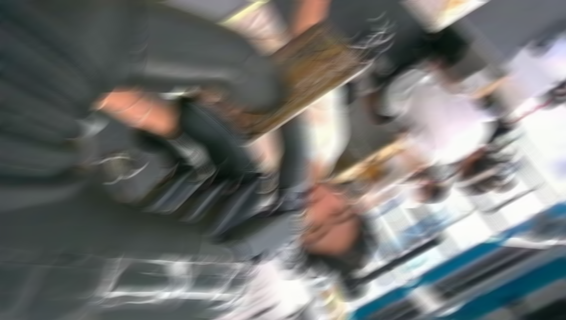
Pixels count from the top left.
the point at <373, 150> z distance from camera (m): 2.57
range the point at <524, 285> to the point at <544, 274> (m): 0.24
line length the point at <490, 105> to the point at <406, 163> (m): 0.88
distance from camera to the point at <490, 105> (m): 2.59
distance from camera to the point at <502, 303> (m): 3.47
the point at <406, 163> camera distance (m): 2.78
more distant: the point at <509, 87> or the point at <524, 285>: point at <524, 285>
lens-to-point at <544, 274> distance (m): 3.29
